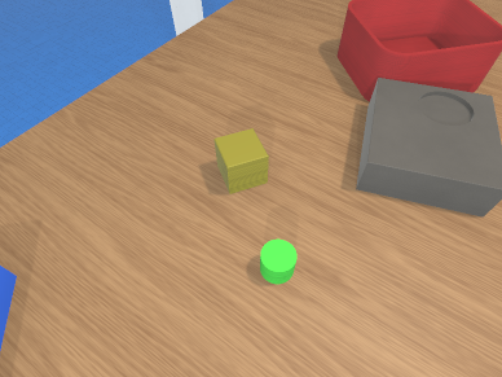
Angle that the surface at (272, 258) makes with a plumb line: 90°
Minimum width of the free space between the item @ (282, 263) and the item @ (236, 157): 70mm
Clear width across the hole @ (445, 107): 52mm
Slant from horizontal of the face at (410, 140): 0°
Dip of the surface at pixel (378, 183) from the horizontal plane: 90°
